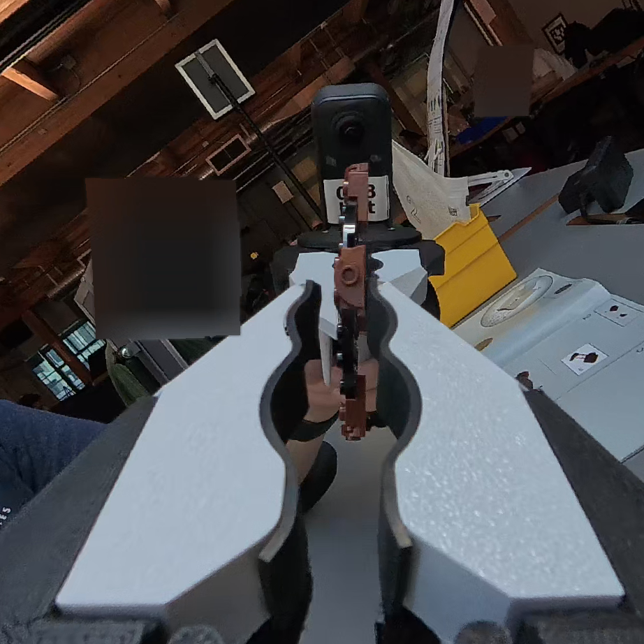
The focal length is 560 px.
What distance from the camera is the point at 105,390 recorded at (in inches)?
59.46

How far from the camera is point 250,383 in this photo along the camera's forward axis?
0.320 feet

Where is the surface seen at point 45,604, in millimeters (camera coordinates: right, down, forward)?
(-31, 32, 65)

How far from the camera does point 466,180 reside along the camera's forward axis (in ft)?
1.997

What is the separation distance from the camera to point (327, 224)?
36.4 centimetres

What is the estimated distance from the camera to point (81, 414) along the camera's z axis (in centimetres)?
142.4

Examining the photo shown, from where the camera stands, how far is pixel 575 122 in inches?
138.17

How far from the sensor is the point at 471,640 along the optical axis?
0.058 m

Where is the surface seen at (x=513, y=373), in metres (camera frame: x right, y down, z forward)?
(0.160, 0.044, 0.459)

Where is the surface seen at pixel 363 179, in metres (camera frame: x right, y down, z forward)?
(0.014, -0.045, 0.181)

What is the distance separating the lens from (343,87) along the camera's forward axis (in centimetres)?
31.9

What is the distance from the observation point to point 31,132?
513.5cm
